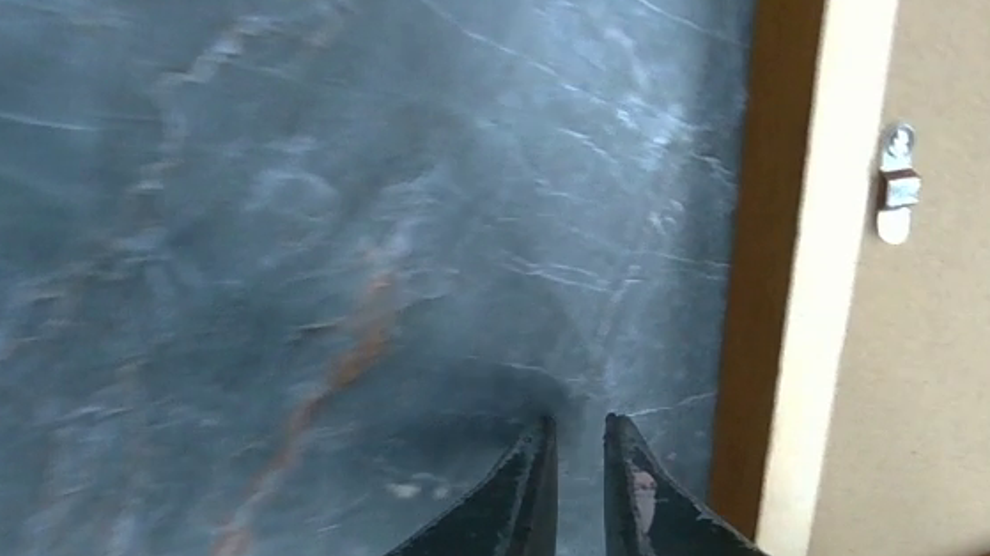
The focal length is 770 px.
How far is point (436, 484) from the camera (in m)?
0.148
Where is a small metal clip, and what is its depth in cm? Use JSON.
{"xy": [897, 154], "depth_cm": 14.9}
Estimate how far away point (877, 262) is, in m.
0.159
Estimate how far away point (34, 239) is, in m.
0.106
